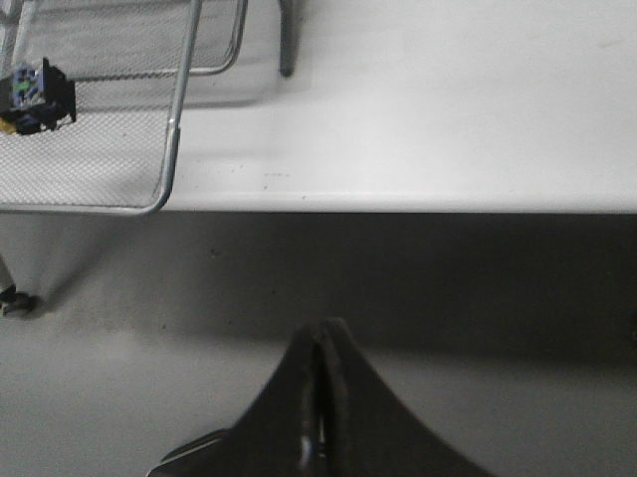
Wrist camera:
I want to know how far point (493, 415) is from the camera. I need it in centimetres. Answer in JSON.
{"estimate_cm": 93.0}
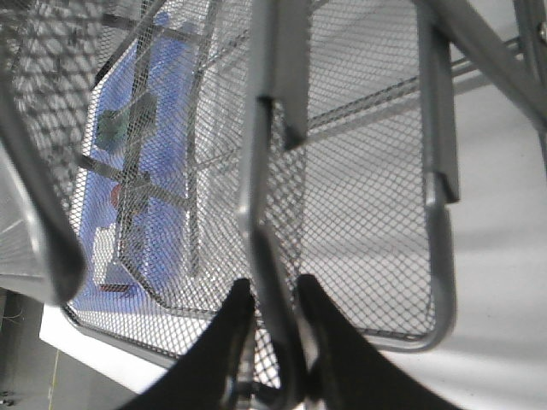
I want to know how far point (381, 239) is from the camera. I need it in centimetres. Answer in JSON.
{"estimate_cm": 21.1}
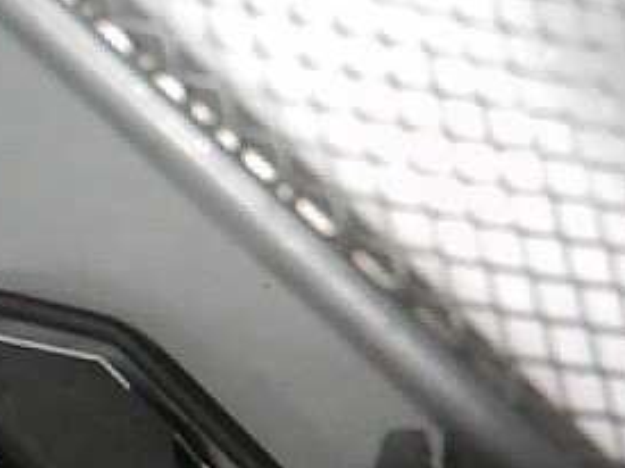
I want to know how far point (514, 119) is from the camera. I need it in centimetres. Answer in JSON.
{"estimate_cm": 17.9}
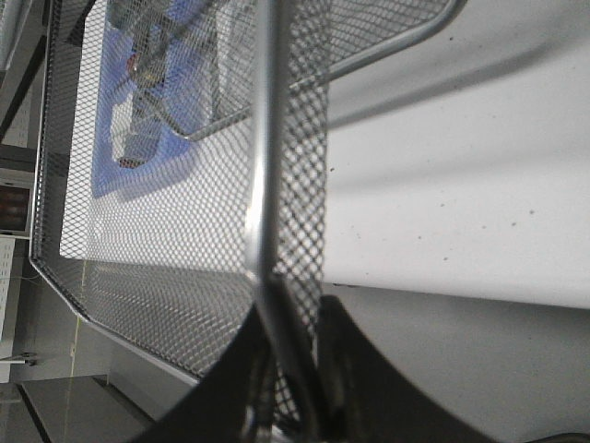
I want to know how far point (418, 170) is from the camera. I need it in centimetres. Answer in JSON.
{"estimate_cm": 19.7}
